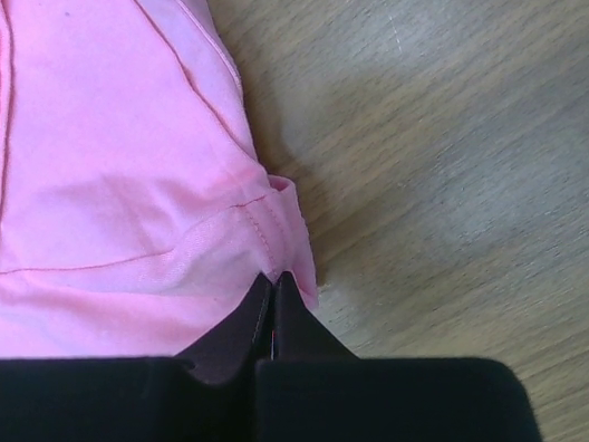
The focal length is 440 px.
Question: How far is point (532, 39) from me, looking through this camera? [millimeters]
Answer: I'd estimate 136 mm.

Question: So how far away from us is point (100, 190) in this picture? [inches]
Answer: Roughly 6.7 in.

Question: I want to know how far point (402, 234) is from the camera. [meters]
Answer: 0.160 m from the camera.

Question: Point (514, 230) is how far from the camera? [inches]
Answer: 6.0 in from the camera.

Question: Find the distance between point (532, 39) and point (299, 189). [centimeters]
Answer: I'd say 8.9 cm.

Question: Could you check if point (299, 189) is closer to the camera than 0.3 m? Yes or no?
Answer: Yes.

